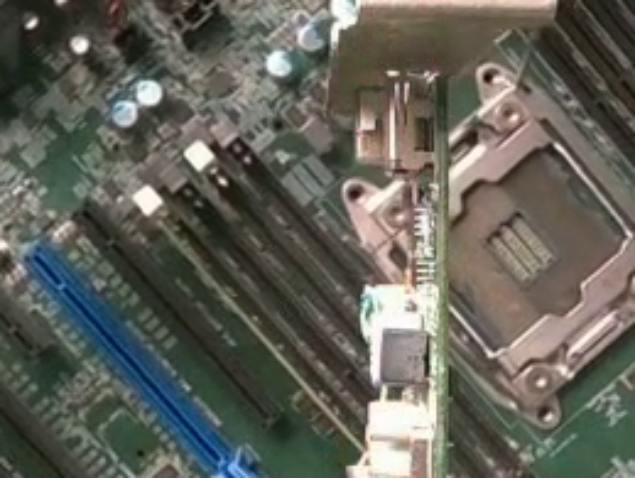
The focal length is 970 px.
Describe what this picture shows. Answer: A close-up of a green computer motherboard with a CPU socket and several long slots, with an upright circuit board edge-on in front of it.
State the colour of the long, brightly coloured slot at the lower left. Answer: It is blue.
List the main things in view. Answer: Motherboard, CPU socket, long slots, capacitors, upright circuit board, metal bracket
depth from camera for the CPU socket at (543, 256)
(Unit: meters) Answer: About 0.307 meters
